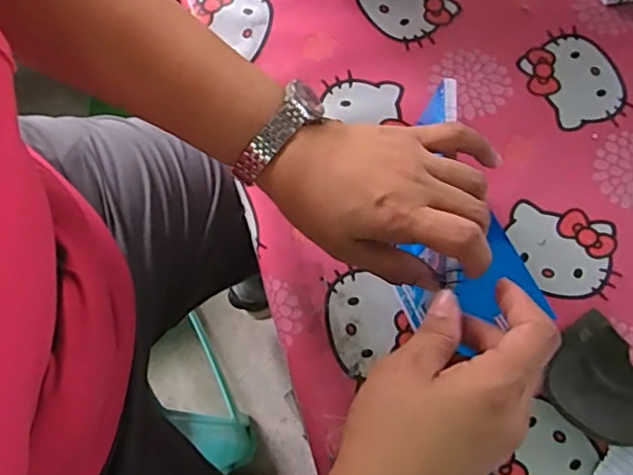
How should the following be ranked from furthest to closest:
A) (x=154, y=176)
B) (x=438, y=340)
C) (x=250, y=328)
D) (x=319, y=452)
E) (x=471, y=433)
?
(x=250, y=328), (x=154, y=176), (x=319, y=452), (x=438, y=340), (x=471, y=433)

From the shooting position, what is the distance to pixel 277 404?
3.578 feet

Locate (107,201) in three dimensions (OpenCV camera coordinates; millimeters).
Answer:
(-170, -29, 478)

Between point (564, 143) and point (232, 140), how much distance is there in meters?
0.283

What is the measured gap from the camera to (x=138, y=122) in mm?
532

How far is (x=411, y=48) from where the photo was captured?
1.628ft

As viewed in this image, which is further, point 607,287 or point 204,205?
point 204,205

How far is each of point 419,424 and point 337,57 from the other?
320mm

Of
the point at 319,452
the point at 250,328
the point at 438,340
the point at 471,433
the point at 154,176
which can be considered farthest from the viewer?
the point at 250,328

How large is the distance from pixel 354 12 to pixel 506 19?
0.419 ft

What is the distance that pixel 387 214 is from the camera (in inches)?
12.58

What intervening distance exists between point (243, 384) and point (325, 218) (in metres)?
0.844

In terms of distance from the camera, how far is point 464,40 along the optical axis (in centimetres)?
50.0

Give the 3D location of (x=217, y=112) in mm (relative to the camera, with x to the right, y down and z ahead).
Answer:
(-55, -68, 326)

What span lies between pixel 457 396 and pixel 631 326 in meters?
0.239

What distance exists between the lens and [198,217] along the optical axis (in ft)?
1.705

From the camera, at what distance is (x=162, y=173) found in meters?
0.506

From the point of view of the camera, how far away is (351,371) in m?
0.424

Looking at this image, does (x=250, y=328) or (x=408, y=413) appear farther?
(x=250, y=328)

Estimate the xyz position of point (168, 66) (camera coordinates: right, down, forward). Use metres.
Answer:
(-0.080, -0.092, 0.320)

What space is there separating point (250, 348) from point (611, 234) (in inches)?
30.72

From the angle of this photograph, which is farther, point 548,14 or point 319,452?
point 548,14

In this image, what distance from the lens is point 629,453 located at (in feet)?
1.357
